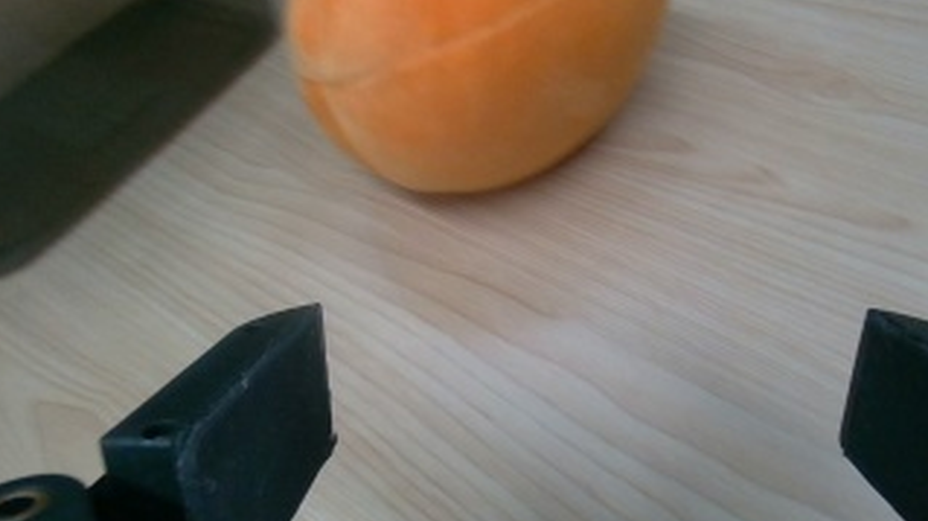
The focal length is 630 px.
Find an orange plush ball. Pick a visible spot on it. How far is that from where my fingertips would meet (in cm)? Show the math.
Where the fingertips would meet: pixel (572, 347), depth: about 11.2 cm
Orange plush ball: pixel (475, 62), depth: about 18.2 cm
Forward = object depth - fingertip depth = 18.2 - 11.2 = 7.0 cm
Right of the fingertips: about -2.2 cm
Down from the fingertips: about -7.8 cm
Straight-line distance = sqrt(forward^2 + right^2 + down^2) = sqrt(7.0^2 + (-2.2)^2 + (-7.8)^2) = 10.7 cm
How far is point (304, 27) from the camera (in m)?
0.192
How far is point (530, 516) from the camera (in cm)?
18.6
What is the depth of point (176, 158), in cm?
29.5
